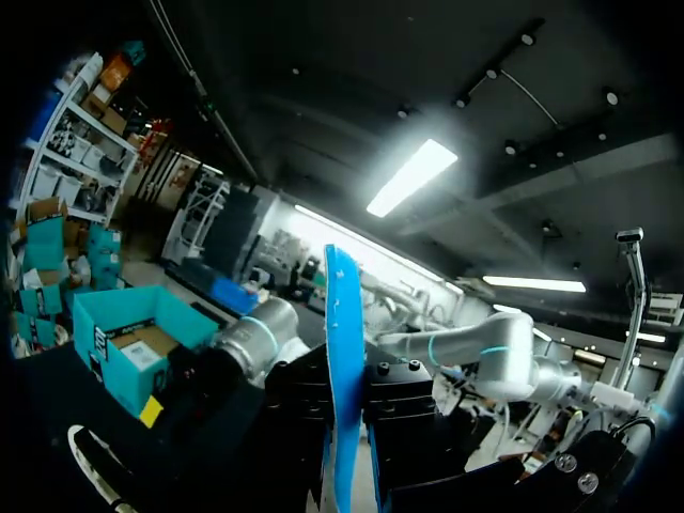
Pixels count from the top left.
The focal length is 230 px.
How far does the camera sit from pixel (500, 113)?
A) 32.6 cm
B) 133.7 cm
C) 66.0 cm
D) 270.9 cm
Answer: B)
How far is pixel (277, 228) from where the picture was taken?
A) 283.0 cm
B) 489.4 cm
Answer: B)
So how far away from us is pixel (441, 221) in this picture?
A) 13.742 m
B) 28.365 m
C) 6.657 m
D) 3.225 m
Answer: D)
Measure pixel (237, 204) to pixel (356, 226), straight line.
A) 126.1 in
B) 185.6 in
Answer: A)
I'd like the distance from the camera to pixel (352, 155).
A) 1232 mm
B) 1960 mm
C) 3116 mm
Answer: C)
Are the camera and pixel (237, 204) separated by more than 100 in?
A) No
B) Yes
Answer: A)
